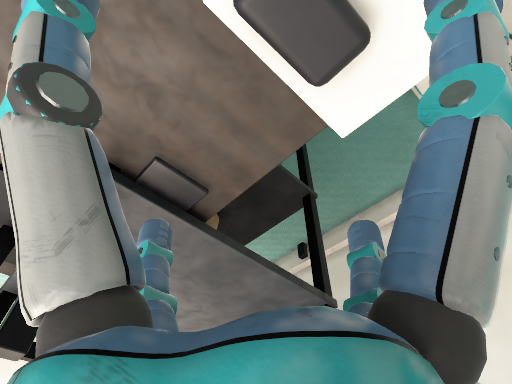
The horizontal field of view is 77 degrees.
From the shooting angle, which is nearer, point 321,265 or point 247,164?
point 247,164

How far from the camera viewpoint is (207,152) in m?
0.346

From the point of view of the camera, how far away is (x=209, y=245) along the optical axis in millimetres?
416

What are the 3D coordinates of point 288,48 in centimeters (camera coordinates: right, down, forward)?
(2.4, -10.8, 23.9)

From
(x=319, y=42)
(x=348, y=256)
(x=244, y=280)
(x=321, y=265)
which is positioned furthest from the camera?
(x=321, y=265)

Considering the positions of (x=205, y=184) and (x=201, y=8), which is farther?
(x=205, y=184)

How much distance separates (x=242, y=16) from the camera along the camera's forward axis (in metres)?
0.229

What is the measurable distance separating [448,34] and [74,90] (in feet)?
0.254

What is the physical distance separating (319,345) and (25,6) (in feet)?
0.292

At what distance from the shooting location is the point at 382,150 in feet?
4.094

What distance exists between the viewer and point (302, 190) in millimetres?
700

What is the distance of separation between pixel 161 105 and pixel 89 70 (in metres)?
0.250

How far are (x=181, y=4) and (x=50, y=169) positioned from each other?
0.808ft

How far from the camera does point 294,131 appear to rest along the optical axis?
326 millimetres

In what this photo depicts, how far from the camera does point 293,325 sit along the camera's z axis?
0.034m

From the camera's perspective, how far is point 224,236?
16.53 inches

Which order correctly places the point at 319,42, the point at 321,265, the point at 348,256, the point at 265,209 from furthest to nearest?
the point at 265,209, the point at 321,265, the point at 319,42, the point at 348,256

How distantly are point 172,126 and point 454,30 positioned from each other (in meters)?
0.288

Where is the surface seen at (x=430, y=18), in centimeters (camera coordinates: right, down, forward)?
(4.2, -4.2, 7.7)

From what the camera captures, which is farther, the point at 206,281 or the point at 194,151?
the point at 206,281

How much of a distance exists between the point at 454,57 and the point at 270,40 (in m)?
0.196

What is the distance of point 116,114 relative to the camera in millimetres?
316

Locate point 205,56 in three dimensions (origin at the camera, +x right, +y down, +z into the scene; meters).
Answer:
(-0.044, -0.117, 0.276)
